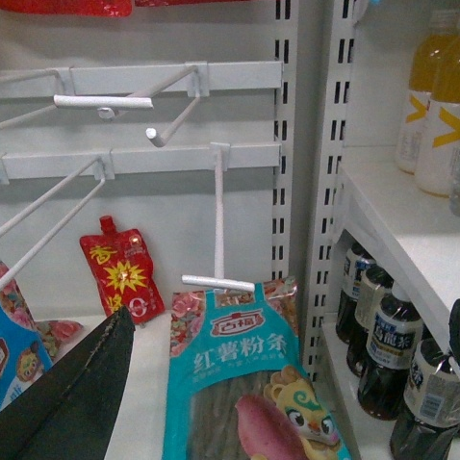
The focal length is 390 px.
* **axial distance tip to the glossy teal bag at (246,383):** 22.2 centimetres.
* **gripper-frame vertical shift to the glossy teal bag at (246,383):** 29.9 centimetres down.
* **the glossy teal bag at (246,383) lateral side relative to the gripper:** Left.
